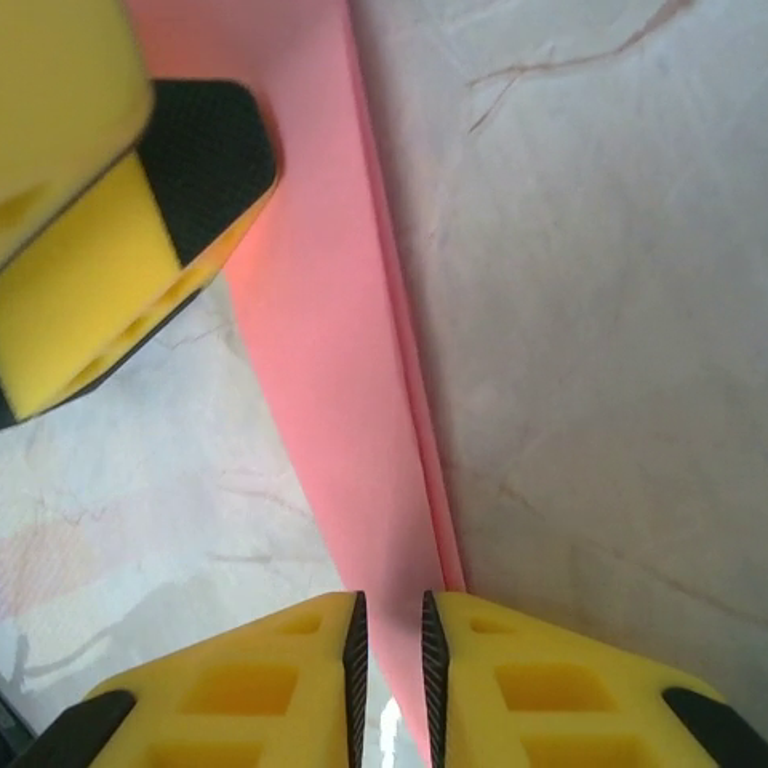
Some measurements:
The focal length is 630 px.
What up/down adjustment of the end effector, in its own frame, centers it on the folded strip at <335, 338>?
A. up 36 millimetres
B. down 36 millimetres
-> A.
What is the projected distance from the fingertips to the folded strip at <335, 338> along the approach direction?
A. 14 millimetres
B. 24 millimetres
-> B.
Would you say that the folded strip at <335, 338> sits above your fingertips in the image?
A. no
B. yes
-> B.
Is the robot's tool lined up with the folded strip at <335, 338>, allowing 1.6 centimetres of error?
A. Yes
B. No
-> B.
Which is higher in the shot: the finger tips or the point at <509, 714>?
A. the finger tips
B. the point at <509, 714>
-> A.
